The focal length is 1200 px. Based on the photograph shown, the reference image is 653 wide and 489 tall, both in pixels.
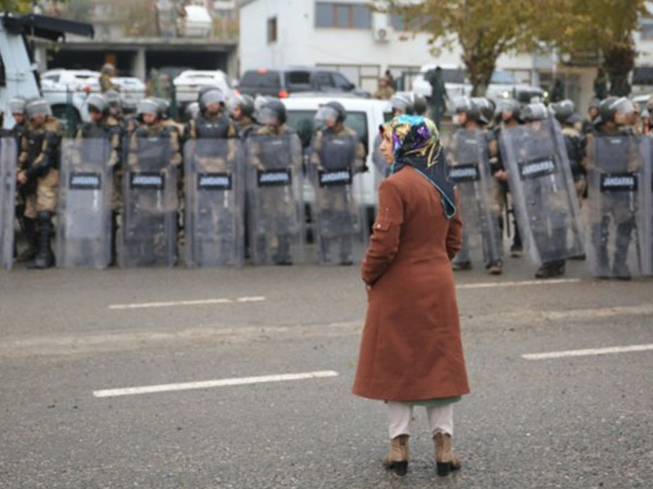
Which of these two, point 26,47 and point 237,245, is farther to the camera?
point 26,47

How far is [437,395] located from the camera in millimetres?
5424

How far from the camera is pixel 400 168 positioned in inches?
218

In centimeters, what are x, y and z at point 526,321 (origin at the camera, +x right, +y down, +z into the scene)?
(160, 62, 963)

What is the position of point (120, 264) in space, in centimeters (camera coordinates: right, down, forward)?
(-222, 22, 1284)

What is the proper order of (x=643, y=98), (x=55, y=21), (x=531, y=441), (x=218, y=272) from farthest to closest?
(x=643, y=98) → (x=55, y=21) → (x=218, y=272) → (x=531, y=441)

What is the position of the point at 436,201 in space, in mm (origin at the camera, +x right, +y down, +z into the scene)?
(503, -198, 5494)

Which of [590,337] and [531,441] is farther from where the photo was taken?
[590,337]

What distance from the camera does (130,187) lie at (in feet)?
42.1

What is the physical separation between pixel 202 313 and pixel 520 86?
2962 centimetres

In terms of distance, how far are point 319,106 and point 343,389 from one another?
24.2ft

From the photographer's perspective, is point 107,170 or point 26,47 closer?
point 107,170

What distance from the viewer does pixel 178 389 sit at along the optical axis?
7.34m

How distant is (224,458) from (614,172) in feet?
23.2

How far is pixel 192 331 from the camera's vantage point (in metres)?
9.20

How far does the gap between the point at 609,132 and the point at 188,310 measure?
4.83m

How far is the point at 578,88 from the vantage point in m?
51.8

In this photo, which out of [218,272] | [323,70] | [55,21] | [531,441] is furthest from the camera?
[323,70]

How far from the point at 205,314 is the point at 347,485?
4.63 meters

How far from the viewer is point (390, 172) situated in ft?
18.4

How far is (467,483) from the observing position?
18.2ft

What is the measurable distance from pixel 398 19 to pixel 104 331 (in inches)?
1690

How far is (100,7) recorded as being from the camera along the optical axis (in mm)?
70977
